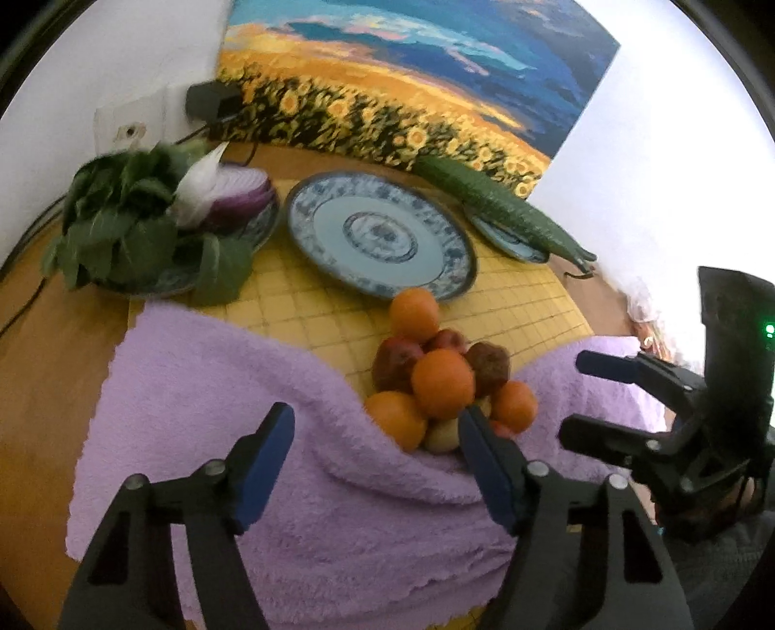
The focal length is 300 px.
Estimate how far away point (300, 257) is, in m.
0.219
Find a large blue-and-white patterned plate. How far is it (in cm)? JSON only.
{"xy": [372, 232], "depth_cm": 25.5}
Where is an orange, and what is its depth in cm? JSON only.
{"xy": [394, 412], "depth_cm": 14.0}
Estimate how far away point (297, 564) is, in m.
0.100
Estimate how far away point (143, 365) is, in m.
0.128
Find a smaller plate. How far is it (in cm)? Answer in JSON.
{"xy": [509, 244], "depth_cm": 34.4}
